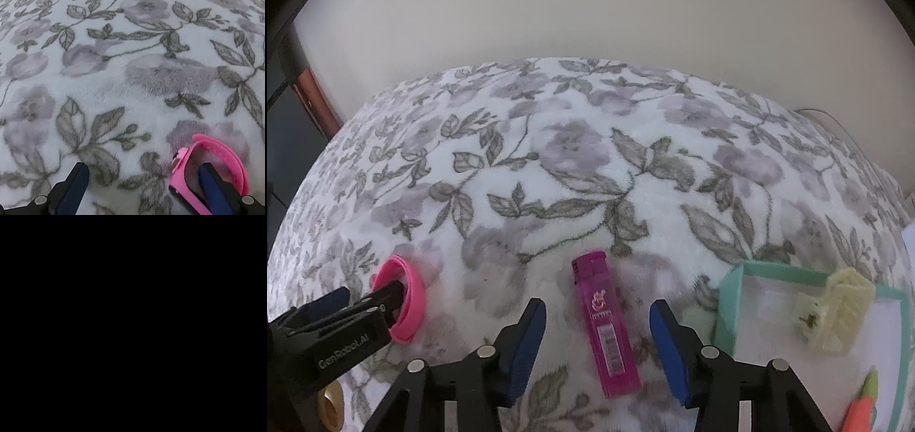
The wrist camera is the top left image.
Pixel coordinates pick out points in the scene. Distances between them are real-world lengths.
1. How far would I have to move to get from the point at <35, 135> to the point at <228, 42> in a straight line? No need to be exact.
22 centimetres
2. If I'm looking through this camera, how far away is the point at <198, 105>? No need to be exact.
13 centimetres
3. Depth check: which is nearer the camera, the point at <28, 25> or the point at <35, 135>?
the point at <35, 135>
